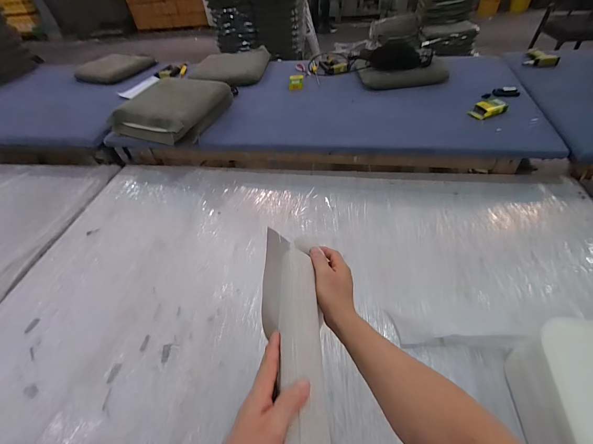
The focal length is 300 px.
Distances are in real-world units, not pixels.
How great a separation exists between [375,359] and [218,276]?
28.68 inches

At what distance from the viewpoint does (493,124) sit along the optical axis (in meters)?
1.24

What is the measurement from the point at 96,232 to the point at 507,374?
1.44 meters

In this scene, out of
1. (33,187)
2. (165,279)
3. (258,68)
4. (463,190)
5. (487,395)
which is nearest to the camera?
(487,395)

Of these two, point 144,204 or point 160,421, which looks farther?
point 144,204

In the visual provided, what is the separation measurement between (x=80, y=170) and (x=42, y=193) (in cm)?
20.5

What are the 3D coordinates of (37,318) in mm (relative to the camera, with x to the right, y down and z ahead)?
(-837, 312, 985)

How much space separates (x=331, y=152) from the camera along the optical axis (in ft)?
4.48

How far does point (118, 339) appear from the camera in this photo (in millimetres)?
896

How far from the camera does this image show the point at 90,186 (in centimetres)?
144.7

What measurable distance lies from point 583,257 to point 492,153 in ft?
1.56

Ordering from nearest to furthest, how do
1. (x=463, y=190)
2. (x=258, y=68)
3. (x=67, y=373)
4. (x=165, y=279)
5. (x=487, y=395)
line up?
(x=487, y=395) → (x=67, y=373) → (x=165, y=279) → (x=463, y=190) → (x=258, y=68)

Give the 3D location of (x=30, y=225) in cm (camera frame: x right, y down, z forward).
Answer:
(-110.7, 1.4, 126.8)

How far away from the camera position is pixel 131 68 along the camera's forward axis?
6.883ft

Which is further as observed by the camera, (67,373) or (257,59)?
(257,59)

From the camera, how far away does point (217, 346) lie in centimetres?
86.7

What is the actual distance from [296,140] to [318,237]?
33.27 inches

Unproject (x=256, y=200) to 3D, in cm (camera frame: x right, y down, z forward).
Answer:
(-16.7, -8.8, 127.2)

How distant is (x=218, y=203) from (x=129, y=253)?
37.9 cm

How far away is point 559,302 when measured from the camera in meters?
0.86

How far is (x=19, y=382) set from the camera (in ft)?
2.76

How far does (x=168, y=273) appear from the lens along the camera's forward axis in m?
1.06

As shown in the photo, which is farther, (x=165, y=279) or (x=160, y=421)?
(x=165, y=279)
